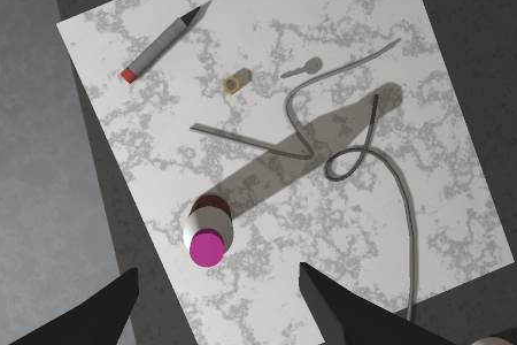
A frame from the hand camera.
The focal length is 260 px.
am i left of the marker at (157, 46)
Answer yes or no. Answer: no
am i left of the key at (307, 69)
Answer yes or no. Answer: yes
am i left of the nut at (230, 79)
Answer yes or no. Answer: yes
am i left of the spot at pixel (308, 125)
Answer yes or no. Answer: yes
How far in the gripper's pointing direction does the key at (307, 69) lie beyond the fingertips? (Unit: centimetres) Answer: about 22.2 cm
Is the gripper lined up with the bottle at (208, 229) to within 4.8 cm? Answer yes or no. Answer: yes
